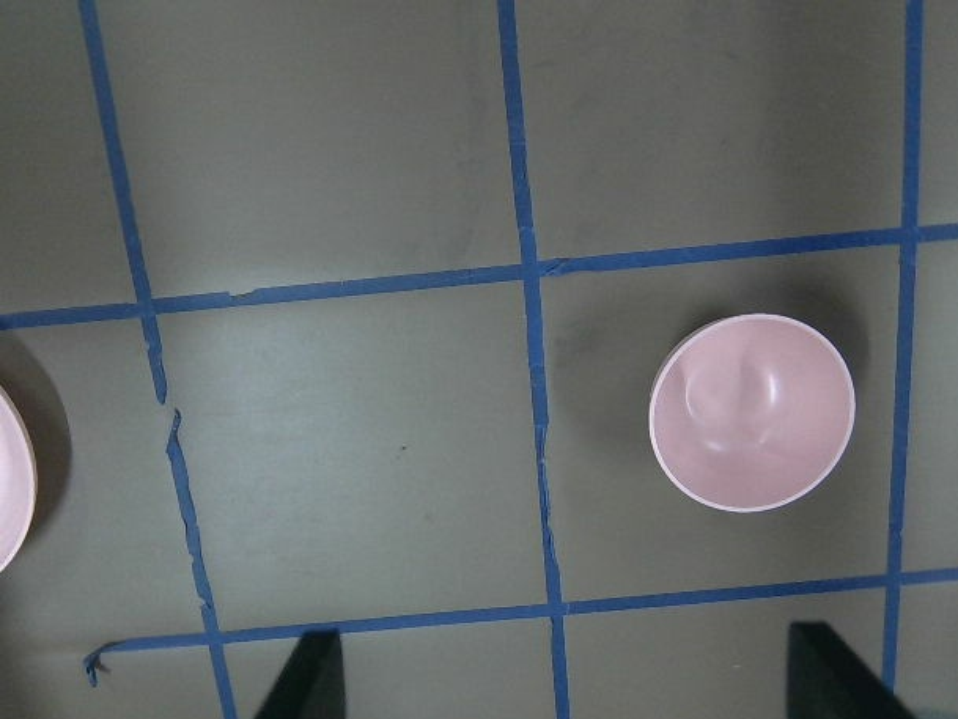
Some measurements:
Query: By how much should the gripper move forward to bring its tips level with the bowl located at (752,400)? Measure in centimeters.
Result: Around 31.6 centimeters to go.
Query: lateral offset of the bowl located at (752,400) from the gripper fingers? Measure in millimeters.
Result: Close to 146 millimeters right.
